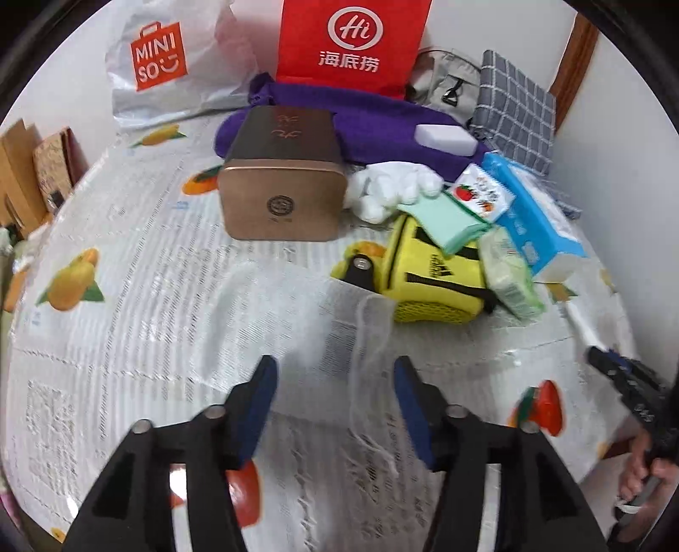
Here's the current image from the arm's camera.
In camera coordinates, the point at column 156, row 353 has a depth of 0.127 metres.
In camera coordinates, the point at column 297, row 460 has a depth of 0.114 metres.
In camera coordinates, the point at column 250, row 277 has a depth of 0.166 metres.
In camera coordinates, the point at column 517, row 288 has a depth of 0.148 metres.
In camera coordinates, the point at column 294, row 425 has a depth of 0.124 metres.
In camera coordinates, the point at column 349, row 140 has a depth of 0.233 metres.
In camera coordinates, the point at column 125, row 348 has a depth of 0.123 metres.
